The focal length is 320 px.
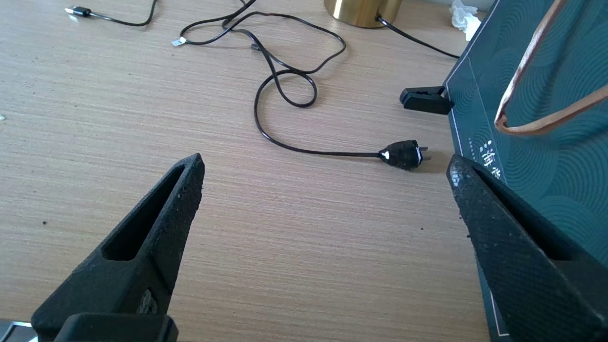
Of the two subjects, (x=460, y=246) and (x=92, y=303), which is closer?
(x=92, y=303)

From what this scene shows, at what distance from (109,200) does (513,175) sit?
38.9 centimetres

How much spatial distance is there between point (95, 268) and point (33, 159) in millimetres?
344

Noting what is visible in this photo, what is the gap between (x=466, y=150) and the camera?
387 mm

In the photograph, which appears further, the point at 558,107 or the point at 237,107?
the point at 237,107

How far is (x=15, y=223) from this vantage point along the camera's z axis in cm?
28.3

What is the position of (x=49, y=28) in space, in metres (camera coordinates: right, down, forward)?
(-0.342, -0.191, 0.423)

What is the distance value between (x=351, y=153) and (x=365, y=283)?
148 millimetres

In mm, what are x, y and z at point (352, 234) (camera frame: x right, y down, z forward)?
(48, 63, 320)

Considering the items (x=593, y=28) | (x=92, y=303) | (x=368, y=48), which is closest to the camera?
(x=92, y=303)

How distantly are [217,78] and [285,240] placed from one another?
0.23 m

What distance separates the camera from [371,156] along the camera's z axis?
0.38 metres

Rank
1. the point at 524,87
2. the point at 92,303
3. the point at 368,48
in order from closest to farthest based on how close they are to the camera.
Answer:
the point at 92,303
the point at 524,87
the point at 368,48

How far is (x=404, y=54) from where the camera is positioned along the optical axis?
0.49 meters

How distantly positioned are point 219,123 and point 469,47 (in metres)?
0.32

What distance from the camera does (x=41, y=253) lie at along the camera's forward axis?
272 millimetres

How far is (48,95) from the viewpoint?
14.39 inches

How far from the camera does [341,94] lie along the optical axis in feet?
1.40

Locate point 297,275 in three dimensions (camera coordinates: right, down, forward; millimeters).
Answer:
(-6, 95, 289)

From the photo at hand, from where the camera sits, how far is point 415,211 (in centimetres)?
34.4

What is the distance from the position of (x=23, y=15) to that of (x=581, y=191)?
657 millimetres

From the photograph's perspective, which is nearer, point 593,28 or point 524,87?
point 593,28

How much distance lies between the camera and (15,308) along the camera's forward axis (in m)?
0.25
